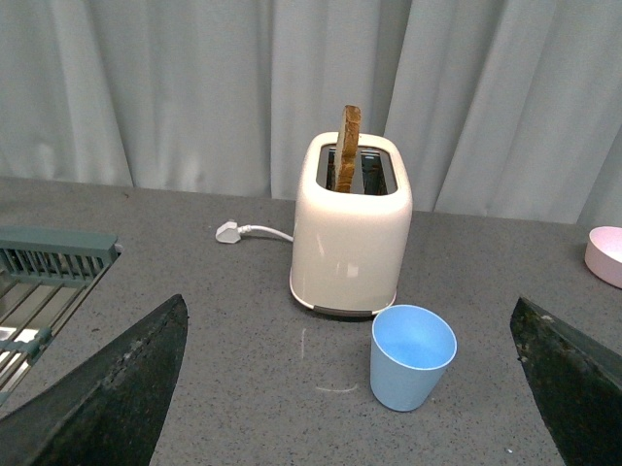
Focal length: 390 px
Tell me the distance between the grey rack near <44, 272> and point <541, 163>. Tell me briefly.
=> The straight-line distance between the grey rack near <44, 272> and point <541, 163> is 83.5 centimetres.
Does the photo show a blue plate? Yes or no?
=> No.
